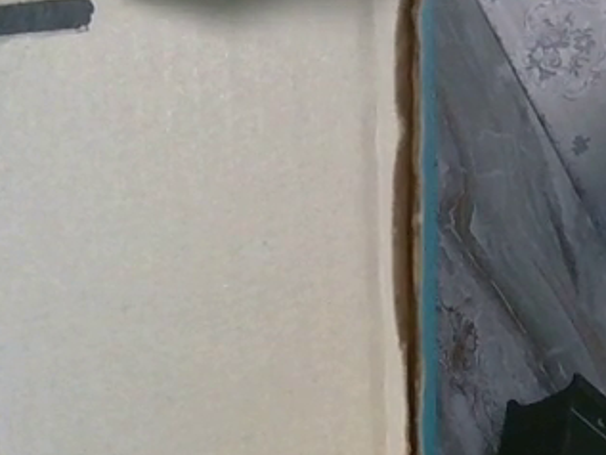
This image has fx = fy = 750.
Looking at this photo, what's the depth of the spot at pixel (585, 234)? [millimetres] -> The spot at pixel (585, 234) sits about 454 millimetres away.
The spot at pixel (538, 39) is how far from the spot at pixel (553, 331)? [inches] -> About 7.9 inches.
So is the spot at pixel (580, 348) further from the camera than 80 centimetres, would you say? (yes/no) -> no
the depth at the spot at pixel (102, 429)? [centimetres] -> The spot at pixel (102, 429) sits about 10.2 centimetres away.
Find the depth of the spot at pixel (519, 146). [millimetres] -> Maybe 454 millimetres.
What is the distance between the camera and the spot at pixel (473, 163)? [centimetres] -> It's 41.6 centimetres away.
